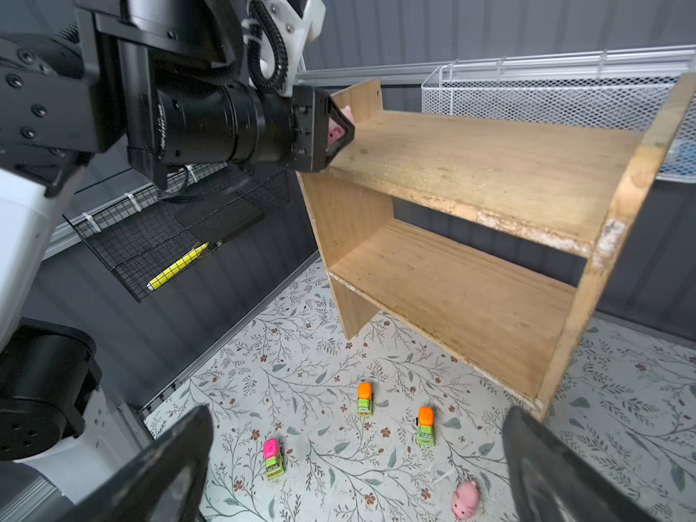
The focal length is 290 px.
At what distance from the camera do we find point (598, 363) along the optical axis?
1.793 feet

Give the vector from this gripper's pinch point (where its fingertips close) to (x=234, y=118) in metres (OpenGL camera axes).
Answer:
(-0.084, 0.145, -0.118)

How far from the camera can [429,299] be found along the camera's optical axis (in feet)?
1.529

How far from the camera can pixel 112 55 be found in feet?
0.575

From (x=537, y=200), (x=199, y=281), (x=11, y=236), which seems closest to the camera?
(x=11, y=236)

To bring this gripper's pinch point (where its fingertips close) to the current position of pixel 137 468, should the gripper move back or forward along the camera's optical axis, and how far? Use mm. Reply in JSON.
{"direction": "back", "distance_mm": 26}

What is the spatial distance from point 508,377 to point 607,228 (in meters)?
0.229

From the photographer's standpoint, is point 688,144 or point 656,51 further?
point 656,51

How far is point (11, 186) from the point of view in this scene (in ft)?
0.585

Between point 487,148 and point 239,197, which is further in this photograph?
point 239,197

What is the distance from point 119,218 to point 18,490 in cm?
52.7

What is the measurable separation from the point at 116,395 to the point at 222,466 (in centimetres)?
33.2

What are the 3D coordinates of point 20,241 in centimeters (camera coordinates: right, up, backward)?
(-21.2, 1.2, -19.7)

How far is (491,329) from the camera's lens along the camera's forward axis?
15.92 inches

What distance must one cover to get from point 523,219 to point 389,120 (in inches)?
12.43

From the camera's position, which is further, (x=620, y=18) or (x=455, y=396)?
(x=455, y=396)

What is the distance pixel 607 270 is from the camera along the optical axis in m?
0.197

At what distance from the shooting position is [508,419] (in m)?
0.093

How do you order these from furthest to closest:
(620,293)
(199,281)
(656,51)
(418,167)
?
(199,281) → (620,293) → (656,51) → (418,167)

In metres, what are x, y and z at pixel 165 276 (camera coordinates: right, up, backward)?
(-0.331, -0.025, -0.549)

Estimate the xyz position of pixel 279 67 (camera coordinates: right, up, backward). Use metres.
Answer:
(-0.056, 0.150, -0.240)

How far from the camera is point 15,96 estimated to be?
153 mm

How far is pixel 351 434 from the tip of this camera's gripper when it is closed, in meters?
0.521

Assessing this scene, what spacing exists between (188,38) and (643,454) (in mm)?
728

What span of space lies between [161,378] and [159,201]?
420mm

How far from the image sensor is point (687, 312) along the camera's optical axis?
0.536m

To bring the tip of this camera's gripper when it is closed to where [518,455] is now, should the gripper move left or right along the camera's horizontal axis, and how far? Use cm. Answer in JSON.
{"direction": "right", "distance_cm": 4.8}
